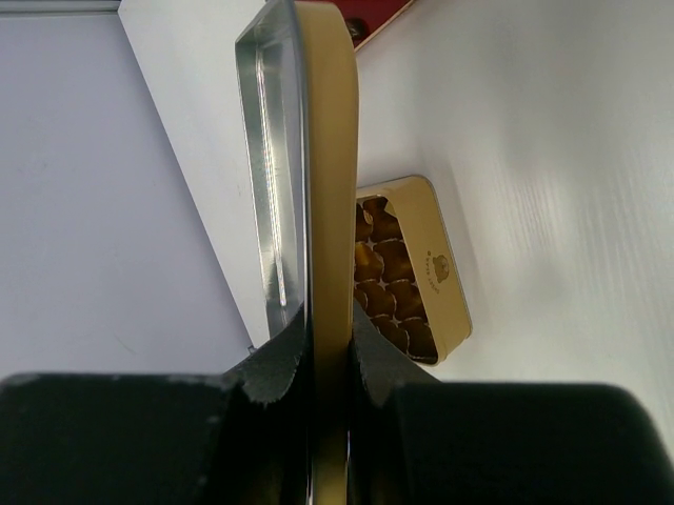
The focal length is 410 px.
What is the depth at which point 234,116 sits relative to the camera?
1.929 ft

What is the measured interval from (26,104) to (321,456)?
827 mm

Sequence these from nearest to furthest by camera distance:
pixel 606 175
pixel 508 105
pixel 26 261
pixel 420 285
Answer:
pixel 606 175, pixel 508 105, pixel 420 285, pixel 26 261

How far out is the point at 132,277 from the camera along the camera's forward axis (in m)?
0.77

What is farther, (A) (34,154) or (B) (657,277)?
(A) (34,154)

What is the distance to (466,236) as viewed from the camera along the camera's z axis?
0.38m

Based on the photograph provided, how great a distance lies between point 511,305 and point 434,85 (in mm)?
207

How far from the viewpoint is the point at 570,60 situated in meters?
0.27

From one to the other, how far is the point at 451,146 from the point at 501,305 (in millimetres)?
153

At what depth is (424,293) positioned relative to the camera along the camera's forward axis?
1.213 feet

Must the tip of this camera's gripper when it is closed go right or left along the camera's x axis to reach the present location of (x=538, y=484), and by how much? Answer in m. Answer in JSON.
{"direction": "right", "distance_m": 0.017}

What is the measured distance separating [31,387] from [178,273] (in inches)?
33.41

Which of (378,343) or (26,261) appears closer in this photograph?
(378,343)

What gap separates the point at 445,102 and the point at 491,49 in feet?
0.18

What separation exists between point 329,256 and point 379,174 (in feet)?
1.14

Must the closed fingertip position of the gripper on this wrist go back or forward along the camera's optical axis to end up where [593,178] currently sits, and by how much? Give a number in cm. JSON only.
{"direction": "forward", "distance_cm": 13.6}

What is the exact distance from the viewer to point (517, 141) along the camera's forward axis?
31.4 cm

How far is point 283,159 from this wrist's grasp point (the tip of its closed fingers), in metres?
0.11

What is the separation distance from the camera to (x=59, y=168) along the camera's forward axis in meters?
0.70

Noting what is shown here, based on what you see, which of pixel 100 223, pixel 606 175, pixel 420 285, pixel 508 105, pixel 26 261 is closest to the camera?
pixel 606 175

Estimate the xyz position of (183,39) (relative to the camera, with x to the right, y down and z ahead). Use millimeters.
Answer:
(-231, -318, 610)

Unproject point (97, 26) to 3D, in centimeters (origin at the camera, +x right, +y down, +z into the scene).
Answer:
(-44.3, -41.4, 74.9)

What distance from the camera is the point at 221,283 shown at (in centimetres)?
88.5

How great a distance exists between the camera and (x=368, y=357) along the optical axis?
0.09 m

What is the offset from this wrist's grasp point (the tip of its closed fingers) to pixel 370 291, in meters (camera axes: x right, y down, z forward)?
(0.036, 0.024, 0.288)

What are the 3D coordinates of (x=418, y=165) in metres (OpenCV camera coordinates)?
(0.076, -0.082, 0.390)

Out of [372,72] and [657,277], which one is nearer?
[657,277]
